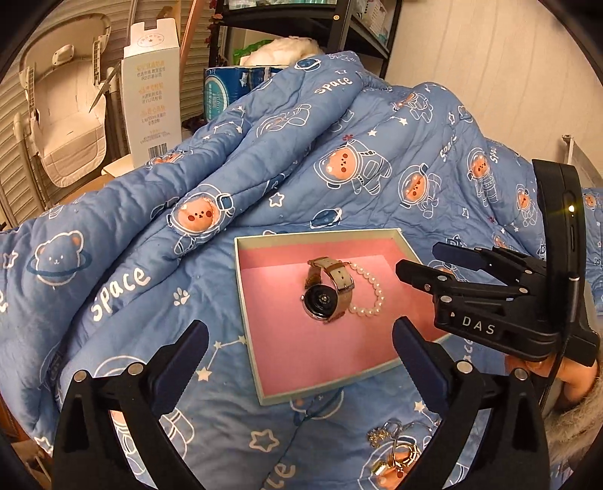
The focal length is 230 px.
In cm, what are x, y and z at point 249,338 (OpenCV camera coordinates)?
(-3.6, 5.9, 15.2)

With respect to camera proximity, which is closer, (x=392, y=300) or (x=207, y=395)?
(x=207, y=395)

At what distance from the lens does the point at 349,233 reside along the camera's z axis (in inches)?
10.25

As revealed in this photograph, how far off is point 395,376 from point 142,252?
0.28 m

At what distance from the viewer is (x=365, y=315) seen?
240mm

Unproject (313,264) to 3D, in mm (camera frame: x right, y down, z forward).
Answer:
(12, 10, 221)

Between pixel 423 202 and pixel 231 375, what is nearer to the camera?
pixel 231 375

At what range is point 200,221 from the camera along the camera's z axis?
0.23 meters

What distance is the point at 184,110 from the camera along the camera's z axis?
1.22 metres

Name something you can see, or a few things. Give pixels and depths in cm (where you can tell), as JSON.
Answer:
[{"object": "folded chair", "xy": [63, 124]}, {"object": "quilt", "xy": [264, 169], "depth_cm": 26.2}, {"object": "pearl bracelet", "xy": [371, 298]}, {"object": "white carton", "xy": [151, 98], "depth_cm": 29.1}]

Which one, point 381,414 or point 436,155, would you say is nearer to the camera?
point 381,414

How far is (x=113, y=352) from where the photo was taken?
132 mm

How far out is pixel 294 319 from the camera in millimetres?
224

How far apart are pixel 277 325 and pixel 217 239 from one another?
0.13m

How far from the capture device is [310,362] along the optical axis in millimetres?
195

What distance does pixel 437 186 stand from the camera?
0.35 m

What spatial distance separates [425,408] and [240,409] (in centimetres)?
17.7

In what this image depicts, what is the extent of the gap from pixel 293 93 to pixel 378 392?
17.30 inches
